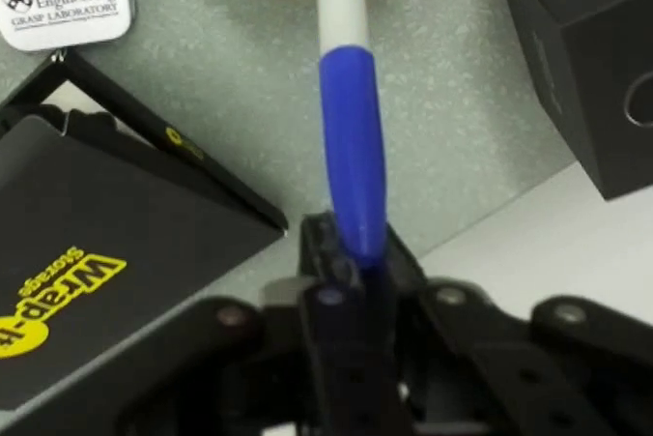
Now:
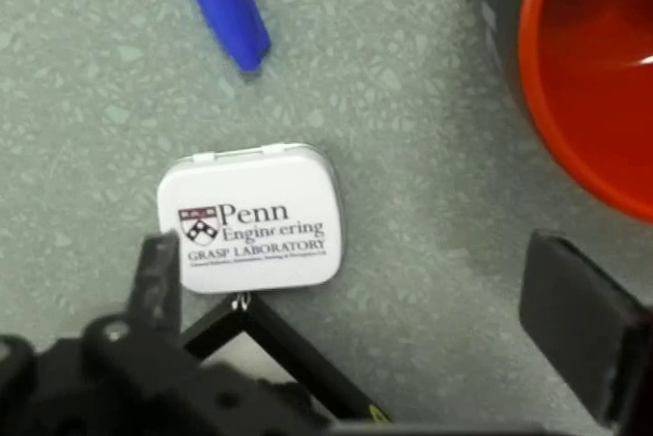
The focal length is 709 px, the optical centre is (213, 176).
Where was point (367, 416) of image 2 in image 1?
[165, 137]
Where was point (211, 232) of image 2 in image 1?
[27, 1]
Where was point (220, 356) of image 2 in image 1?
[50, 100]
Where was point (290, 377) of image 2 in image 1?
[103, 109]
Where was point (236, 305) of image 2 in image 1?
[55, 58]
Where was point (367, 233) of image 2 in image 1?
out of view
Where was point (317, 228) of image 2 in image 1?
out of view
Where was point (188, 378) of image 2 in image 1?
on the gripper
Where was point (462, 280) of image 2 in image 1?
[226, 29]
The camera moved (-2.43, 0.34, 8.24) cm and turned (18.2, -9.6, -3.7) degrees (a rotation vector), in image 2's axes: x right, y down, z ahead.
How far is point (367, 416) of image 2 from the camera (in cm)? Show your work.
In image 1: (165, 137)
Lens distortion: small
Corrected for the turn = (165, 137) rotated by (-18.2, 9.6, 3.7) degrees = (281, 368)
Parallax in x = 281 − 367 = -86 px
Pixels from centre = 281 − 213 = 68 px
Depth = (focal length × move right − pixels from centre × move ahead) / parallax = (709 × (-2.43) − 68 × 8.24) / (-86) = (-1722.87 − 560.32) / (-86) = -2283.19 / (-86) = 26.5 cm
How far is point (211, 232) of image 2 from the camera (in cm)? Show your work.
In image 1: (27, 1)
Lens distortion: small
Corrected for the turn = (27, 1) rotated by (-18.2, 9.6, 3.7) degrees = (158, 225)
Parallax in x = 158 − 211 = -53 px
Pixels from centre = 158 − 213 = -55 px
Depth = (focal length × move right − pixels from centre × move ahead) / parallax = (709 × (-2.43) − (-55) × 8.24) / (-53) = (-1722.87 − (-453.2)) / (-53) = -1269.67 / (-53) = 24.0 cm
